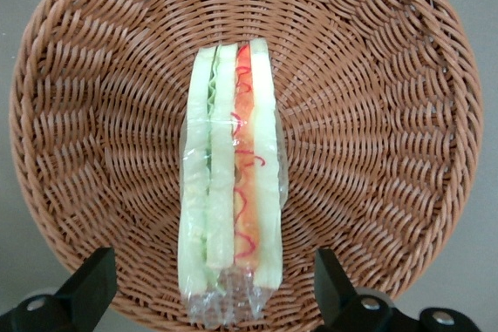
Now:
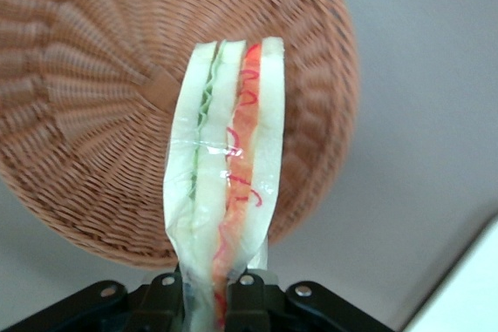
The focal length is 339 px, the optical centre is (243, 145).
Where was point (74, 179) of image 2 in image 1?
[117, 229]
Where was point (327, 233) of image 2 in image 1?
hidden
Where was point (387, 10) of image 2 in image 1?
[486, 78]
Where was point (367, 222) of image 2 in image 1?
[434, 297]
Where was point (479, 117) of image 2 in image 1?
out of view
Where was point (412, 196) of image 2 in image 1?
[485, 273]
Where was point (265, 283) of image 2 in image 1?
on the gripper
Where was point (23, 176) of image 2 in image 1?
[64, 225]
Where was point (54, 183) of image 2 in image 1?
[96, 233]
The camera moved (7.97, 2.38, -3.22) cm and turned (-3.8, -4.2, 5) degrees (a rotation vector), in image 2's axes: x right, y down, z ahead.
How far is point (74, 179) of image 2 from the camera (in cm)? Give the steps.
Match in image 1: (117, 229)
Lens distortion: small
Corrected for the turn = (117, 229) rotated by (3.8, 4.2, -5) degrees = (153, 213)
Disparity in x = 153 - 74 = 79 px
Pixels from centre = 153 - 243 = -90 px
Depth = (focal length * move right - pixels from centre * move ahead) / disparity = (339 * 7.97 - (-90) * (-3.22)) / 79 = (2701.83 - 289.8) / 79 = 2412.03 / 79 = 30.5 cm
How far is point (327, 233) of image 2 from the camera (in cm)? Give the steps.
Match in image 1: hidden, so can't triangulate
Depth by eye: about 32.4 cm
